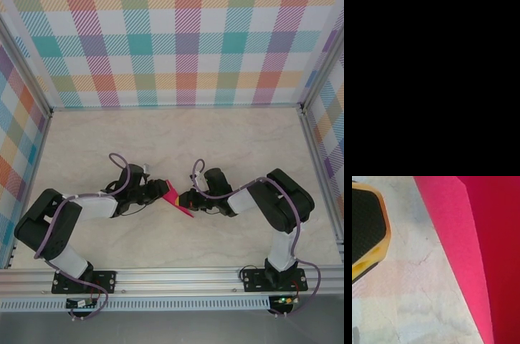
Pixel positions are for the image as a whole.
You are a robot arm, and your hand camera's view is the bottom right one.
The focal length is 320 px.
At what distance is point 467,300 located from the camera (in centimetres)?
13.2

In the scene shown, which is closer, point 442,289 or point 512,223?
point 512,223

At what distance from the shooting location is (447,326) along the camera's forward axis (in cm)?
15.6

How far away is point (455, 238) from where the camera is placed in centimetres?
13.3

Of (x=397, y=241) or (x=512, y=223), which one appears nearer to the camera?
(x=512, y=223)

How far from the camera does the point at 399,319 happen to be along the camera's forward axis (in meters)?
0.230

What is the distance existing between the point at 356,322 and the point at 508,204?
32.5 centimetres

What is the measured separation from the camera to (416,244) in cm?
19.1

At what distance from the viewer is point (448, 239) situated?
0.454ft

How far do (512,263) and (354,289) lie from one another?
1.054ft

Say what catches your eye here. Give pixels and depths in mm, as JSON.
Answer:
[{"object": "folded pink paper", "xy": [514, 254], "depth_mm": 94}]

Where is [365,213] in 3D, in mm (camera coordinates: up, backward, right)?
(16, -113, -23)

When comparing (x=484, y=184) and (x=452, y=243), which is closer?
(x=484, y=184)

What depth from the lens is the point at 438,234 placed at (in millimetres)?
147

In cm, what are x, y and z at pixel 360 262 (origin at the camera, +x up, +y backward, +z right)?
(-0.1, -12.1, -2.6)

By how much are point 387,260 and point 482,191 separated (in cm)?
15.4

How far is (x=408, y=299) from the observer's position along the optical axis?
0.209 metres

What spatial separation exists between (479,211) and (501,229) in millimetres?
14
